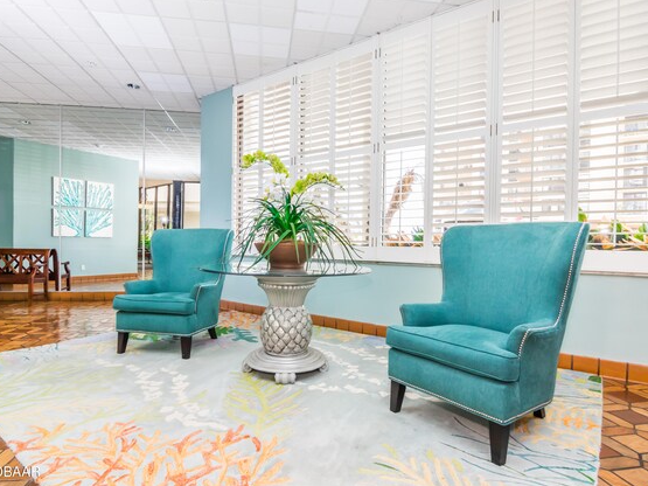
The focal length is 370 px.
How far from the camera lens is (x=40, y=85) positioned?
4766mm

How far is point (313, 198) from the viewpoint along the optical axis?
12.2 ft

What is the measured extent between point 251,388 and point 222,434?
1.71ft

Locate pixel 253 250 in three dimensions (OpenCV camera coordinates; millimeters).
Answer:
(-888, 97, 4645)

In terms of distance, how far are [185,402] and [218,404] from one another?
0.61 ft

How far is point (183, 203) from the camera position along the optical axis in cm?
846

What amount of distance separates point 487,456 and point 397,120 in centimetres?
269

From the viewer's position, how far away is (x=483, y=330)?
1843mm

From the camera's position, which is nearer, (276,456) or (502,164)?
(276,456)

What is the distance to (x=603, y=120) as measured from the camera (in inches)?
96.0

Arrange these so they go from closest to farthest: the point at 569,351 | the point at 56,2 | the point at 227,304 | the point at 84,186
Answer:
the point at 569,351, the point at 56,2, the point at 227,304, the point at 84,186

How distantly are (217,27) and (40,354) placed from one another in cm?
312

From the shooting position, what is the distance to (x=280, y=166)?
94.4 inches

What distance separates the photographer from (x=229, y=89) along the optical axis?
4.77 m

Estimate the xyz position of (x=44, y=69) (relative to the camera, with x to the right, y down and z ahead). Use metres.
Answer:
(-3.27, -2.03, 4.28)

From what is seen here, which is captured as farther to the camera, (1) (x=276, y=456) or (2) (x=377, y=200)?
(2) (x=377, y=200)

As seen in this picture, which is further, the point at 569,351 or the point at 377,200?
the point at 377,200

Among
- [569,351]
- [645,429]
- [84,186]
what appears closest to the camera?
[645,429]

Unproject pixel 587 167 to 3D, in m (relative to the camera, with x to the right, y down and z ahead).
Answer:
(1.76, -0.50, 2.47)

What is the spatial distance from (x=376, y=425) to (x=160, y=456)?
929 mm

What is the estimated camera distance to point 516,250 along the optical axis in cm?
192

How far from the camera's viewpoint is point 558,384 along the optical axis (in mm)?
2275

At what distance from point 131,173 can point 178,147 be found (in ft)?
4.54
